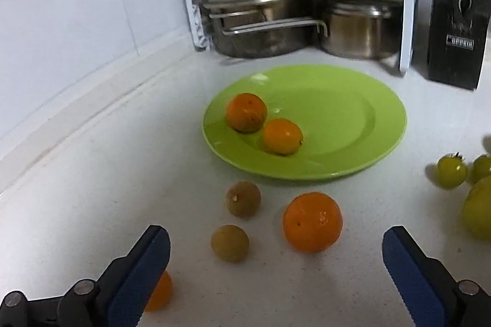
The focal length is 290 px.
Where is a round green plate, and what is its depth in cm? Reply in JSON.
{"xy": [354, 122], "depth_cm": 30.0}
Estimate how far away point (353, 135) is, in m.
0.283
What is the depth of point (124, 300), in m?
0.067
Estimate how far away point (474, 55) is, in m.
0.319
